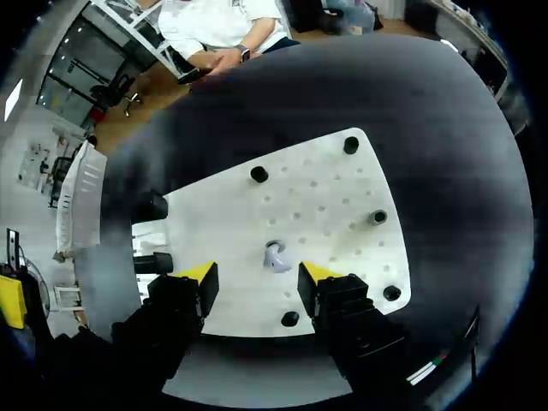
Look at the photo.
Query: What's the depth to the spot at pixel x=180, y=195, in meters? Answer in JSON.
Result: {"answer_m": 0.183}
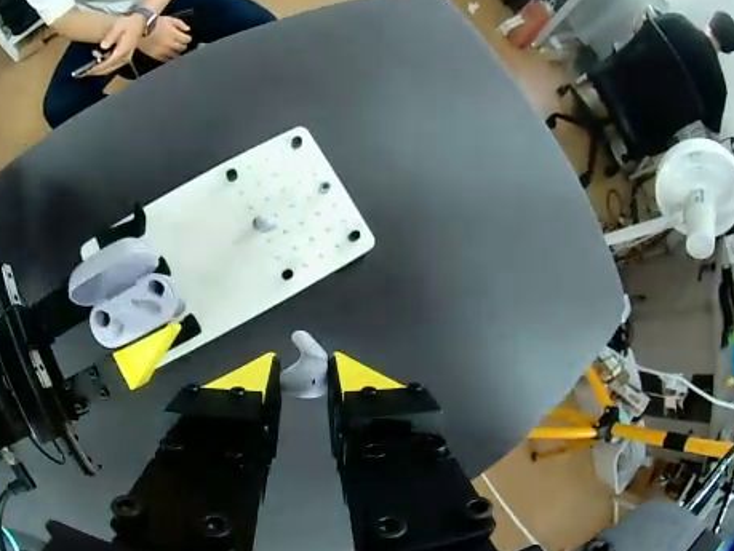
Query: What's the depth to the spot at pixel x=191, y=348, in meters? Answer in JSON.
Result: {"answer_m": 0.305}
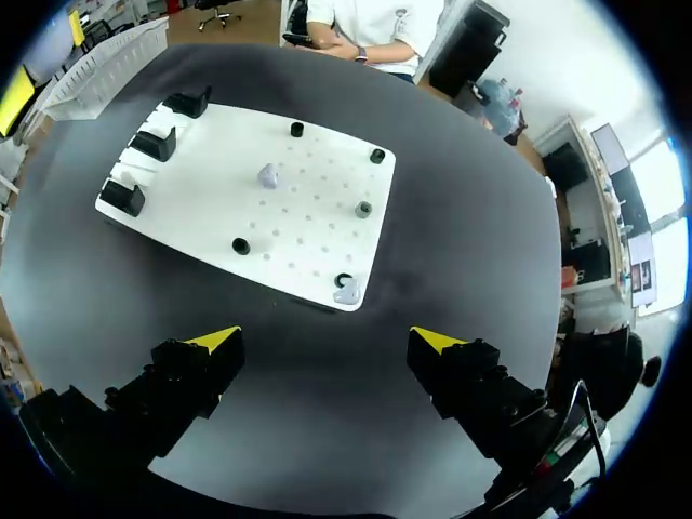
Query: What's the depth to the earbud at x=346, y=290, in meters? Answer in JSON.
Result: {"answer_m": 0.142}
